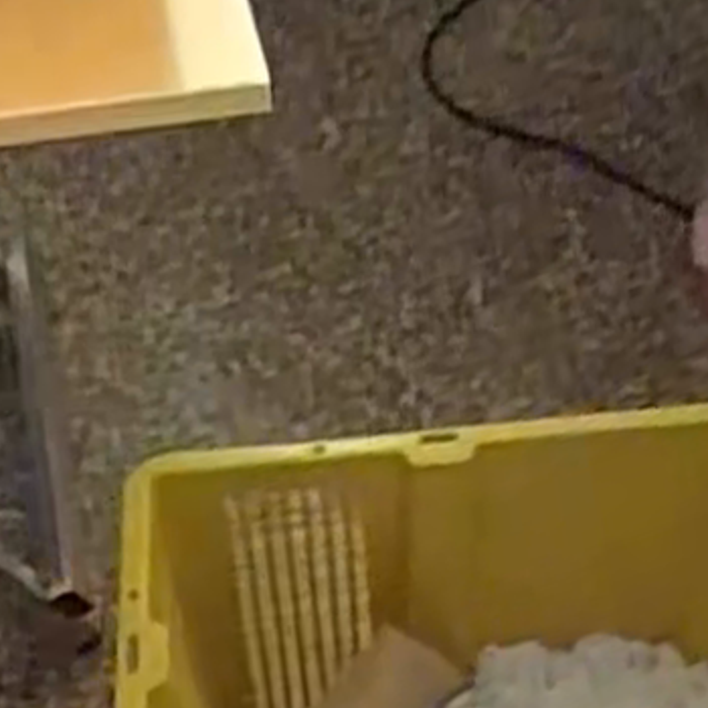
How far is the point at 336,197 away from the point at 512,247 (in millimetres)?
150

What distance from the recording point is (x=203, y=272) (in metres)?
1.16

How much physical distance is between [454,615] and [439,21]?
2.230 feet

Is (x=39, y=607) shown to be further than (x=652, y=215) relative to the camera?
No

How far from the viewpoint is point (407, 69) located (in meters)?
1.36

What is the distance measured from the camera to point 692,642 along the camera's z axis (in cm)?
86.6

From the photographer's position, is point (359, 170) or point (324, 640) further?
point (359, 170)

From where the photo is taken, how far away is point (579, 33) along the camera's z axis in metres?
1.36

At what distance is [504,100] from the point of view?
4.450ft

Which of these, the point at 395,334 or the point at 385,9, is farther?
the point at 385,9

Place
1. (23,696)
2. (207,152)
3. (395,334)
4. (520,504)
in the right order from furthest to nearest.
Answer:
(207,152), (395,334), (23,696), (520,504)

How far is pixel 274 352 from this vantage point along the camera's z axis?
1.10m

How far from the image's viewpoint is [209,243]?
3.898 ft

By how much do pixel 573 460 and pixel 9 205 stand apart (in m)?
0.61

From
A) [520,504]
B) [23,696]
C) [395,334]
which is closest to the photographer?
[520,504]

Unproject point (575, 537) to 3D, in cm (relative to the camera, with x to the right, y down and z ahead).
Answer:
(11.8, 9.8, 80.6)

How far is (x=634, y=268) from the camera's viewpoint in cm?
113.2

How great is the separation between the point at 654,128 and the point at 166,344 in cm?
41.7

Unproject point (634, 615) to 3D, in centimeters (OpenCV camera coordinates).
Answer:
(15.9, 14.9, 85.3)

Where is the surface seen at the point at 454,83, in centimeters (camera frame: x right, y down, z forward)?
(8.9, -23.9, 136.0)

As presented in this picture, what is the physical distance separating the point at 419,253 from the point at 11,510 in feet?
1.17

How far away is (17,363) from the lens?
3.625ft

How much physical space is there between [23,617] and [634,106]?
2.091ft
